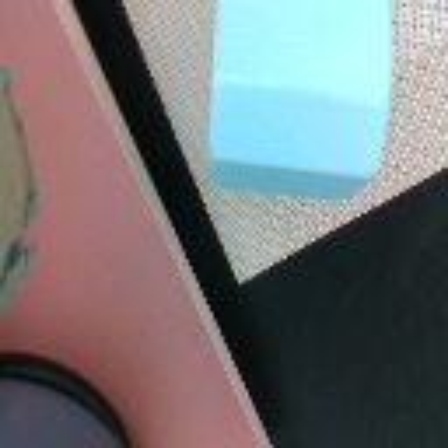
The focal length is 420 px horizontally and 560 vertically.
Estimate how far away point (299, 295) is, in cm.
21.1
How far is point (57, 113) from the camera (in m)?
0.146
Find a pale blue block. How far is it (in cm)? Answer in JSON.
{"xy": [299, 96], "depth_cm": 10.9}
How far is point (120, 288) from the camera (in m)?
0.172
